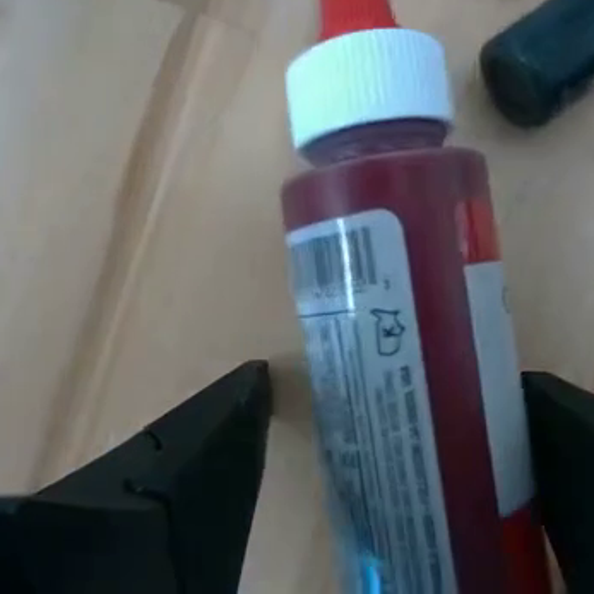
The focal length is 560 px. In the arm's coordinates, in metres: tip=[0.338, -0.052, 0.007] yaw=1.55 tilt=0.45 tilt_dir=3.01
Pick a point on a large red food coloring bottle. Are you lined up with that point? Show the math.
Large red food coloring bottle: at (391, 219)
Spot straight below the gripper: (394, 388)
Offset right in the picture ≈ -0.005 m
Offset up in the picture ≈ 0.026 m
Picture right, in the arm's axes = (cos(yaw), sin(yaw)) = (cos(1.55), sin(1.55)) = (0.021, 1.000)
Picture up, in the arm's axes = (-sin(yaw), cos(yaw)) = (-1.000, 0.021)
Move = offset right * picture right + offset up * picture up = -0.005 * (0.021, 1.000) + 0.026 * (-1.000, 0.021) = (-0.026, -0.004) m
Target = tip + move = (0.338, -0.052) + (-0.026, -0.004) = (0.312, -0.056) m
Length of the move = sqrt((-0.026)^2 + (-0.004)^2) = 0.026 m
Lined up (within 0.02 m)? 0.026 >= 0.02, so no
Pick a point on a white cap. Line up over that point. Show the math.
White cap: at (367, 77)
Spot straight below the gripper: (394, 388)
Offset right in the picture ≈ -0.008 m
Offset up in the picture ≈ 0.049 m
Picture right, in the arm's axes = (cos(yaw), sin(yaw)) = (cos(1.55), sin(1.55)) = (0.021, 1.000)
Picture up, in the arm's axes = (-sin(yaw), cos(yaw)) = (-1.000, 0.021)
Move = offset right * picture right + offset up * picture up = -0.008 * (0.021, 1.000) + 0.049 * (-1.000, 0.021) = (-0.049, -0.007) m
Target = tip + move = (0.338, -0.052) + (-0.049, -0.007) = (0.289, -0.059) m
Length of the move = sqrt((-0.049)^2 + (-0.007)^2) = 0.049 m
Lined up before the move (within 0.02 m)? 0.049 >= 0.02, so no
